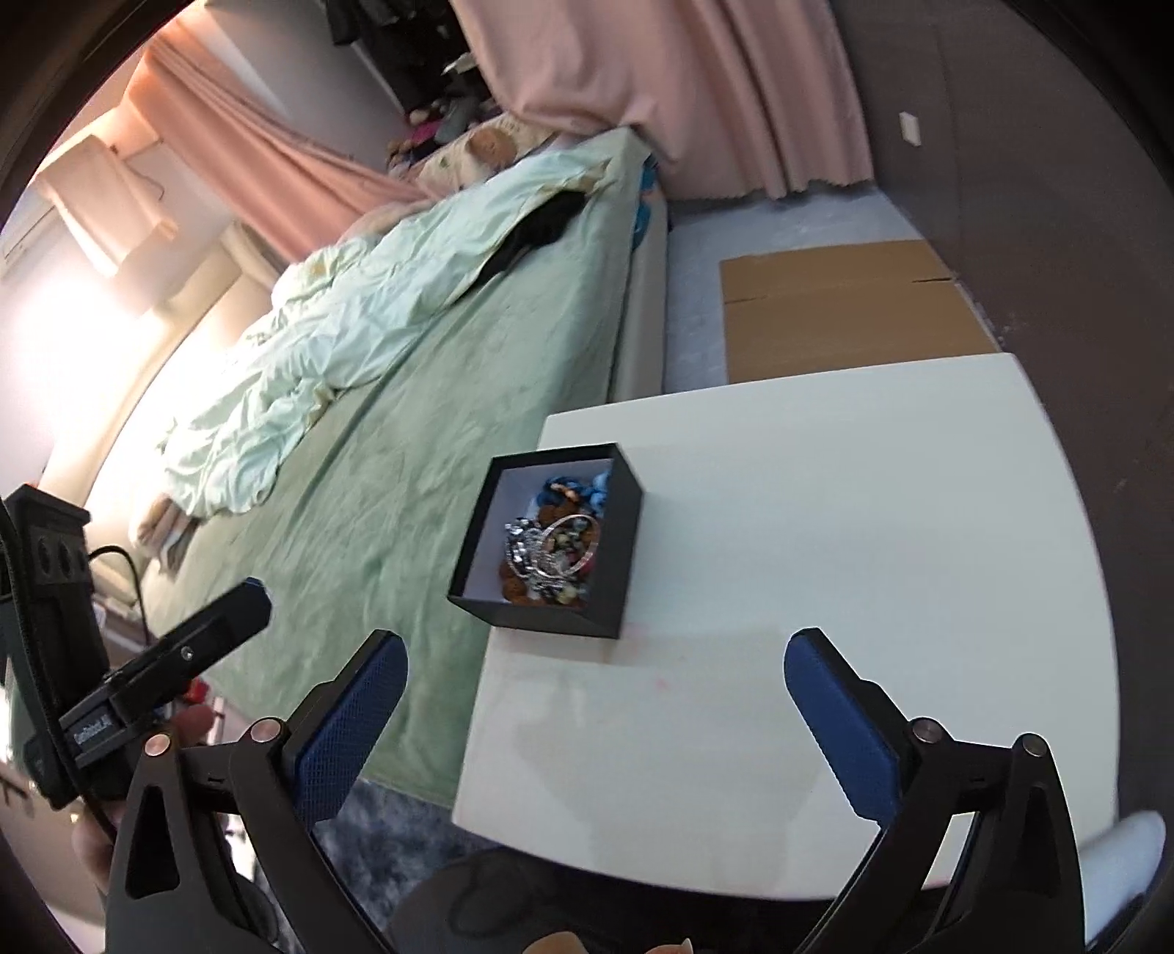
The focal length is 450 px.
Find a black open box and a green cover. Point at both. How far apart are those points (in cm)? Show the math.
Black open box: pixel (539, 613), depth: about 26.2 cm
Green cover: pixel (382, 456), depth: about 53.4 cm
Gap across the image: about 27.0 cm
Depth gap = 53.4 - 26.2 = 27.2 cm
Distance = sqrt(gap across the image^2 + depth gap^2) = sqrt(27.0^2 + 27.2^2) = 38.3 cm
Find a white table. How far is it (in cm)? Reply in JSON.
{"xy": [843, 587], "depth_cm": 23.7}
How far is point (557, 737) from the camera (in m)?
0.262
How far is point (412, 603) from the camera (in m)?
0.381
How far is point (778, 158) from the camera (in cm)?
109.3
